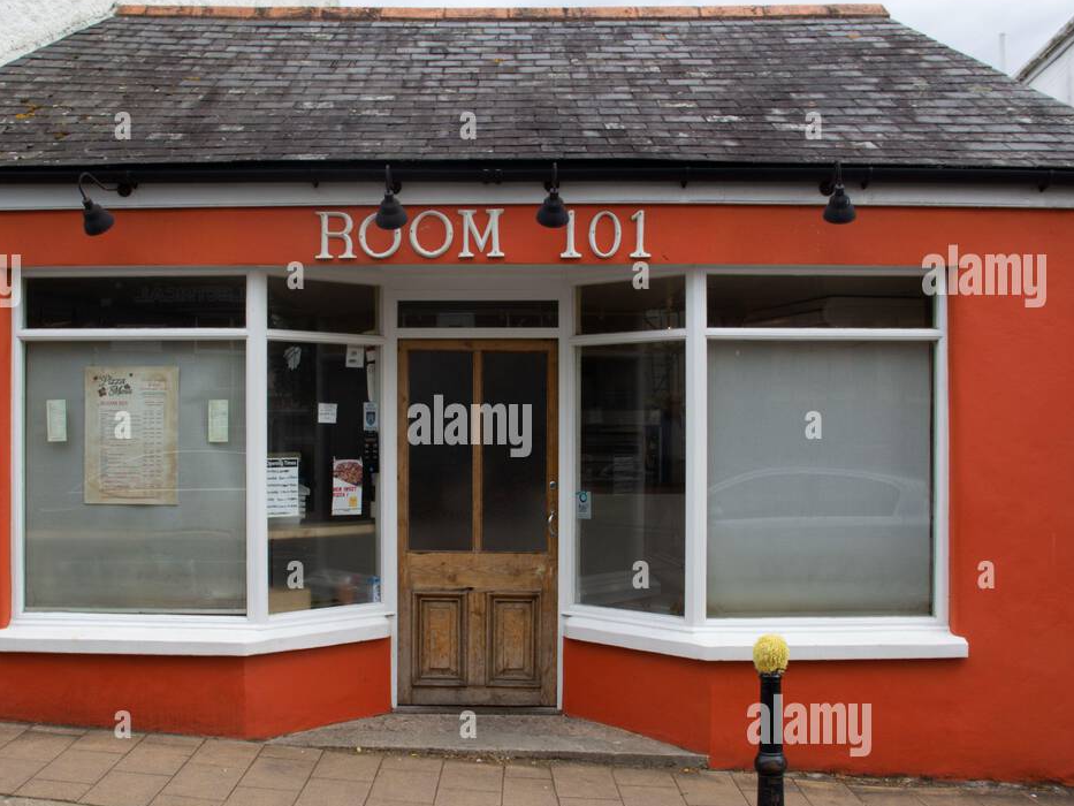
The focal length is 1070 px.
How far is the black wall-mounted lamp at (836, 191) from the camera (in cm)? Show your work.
Edges: (836, 163), (839, 225)
Physical size ≈ 38.5 cm
Size in the image = √((839 - 836)² + (225 - 163)²) = 62 px
Depth = focal length · physical size / size in the image = 1070 · 38.5 / 62 = 664.4 cm
